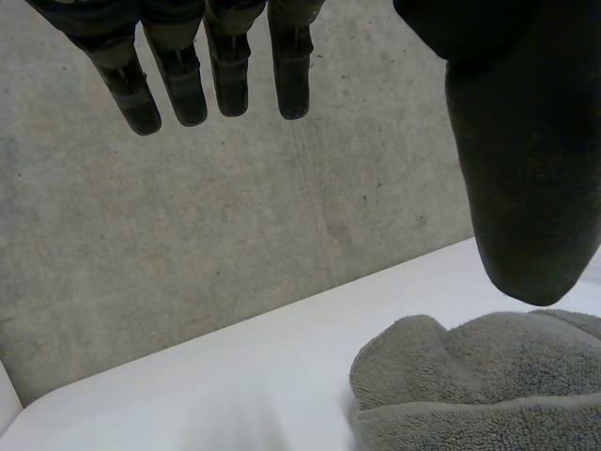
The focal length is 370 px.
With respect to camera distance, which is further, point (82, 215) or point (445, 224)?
point (445, 224)

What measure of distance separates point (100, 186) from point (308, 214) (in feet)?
1.17

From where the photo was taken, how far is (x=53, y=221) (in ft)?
1.92

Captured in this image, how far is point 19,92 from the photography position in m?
0.55

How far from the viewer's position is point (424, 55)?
2.370 ft

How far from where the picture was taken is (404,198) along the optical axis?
747mm

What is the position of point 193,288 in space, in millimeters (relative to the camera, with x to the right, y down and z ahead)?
(-191, 107, 656)

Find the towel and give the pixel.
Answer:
[479,375]

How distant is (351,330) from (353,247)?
0.21 m

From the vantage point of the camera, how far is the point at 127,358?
0.64 meters

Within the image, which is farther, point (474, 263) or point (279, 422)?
point (474, 263)

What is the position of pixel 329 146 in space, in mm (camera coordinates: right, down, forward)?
(52, -155, 691)

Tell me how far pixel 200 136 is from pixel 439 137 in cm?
47.1

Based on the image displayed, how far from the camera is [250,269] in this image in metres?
0.68

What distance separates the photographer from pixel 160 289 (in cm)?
64.1

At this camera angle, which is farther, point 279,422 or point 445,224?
point 445,224

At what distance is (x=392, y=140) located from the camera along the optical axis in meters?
0.72

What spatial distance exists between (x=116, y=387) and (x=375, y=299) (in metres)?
0.44
